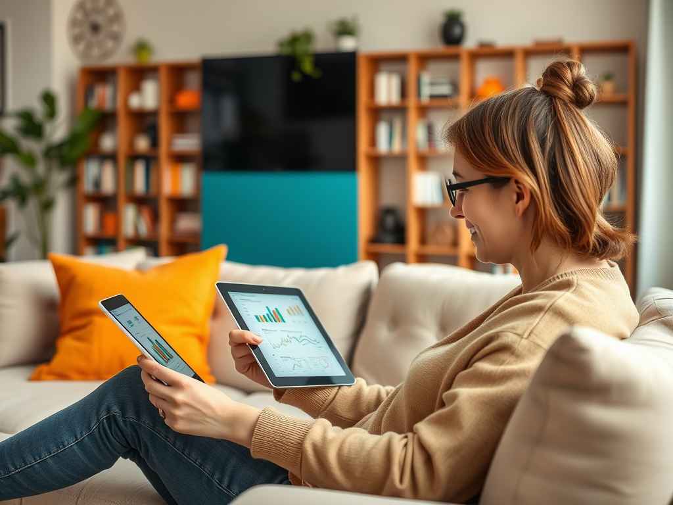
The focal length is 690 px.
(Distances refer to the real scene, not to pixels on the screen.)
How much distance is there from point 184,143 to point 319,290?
3.45m

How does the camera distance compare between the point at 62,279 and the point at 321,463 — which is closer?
the point at 321,463

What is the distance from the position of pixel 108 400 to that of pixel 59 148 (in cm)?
451

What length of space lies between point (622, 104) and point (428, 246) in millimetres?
1590

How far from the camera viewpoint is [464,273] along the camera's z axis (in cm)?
218

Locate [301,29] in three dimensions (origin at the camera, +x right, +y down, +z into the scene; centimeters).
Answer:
(-26, -168, 516)

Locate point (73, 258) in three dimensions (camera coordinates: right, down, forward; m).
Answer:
(-0.90, 0.02, 2.36)

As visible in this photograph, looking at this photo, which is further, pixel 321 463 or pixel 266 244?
pixel 266 244

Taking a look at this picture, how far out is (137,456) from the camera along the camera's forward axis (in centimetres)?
133

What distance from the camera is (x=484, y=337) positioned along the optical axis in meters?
0.96

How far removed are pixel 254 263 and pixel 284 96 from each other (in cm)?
121

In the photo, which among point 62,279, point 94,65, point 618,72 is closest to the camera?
point 62,279

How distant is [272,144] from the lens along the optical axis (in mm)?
4957

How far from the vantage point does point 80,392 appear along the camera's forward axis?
2.04 meters

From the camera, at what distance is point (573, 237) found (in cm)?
107

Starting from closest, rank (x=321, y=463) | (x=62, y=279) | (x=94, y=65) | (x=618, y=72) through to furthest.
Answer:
(x=321, y=463), (x=62, y=279), (x=618, y=72), (x=94, y=65)

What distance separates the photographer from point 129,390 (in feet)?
4.18

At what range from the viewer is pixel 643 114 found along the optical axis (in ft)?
14.2

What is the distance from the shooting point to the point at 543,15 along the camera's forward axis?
468cm

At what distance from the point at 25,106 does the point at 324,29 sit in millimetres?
2480

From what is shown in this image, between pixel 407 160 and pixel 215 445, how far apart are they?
3936mm

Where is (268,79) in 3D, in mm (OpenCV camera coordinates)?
(-487, -1235, 4922)

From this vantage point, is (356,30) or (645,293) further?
(356,30)
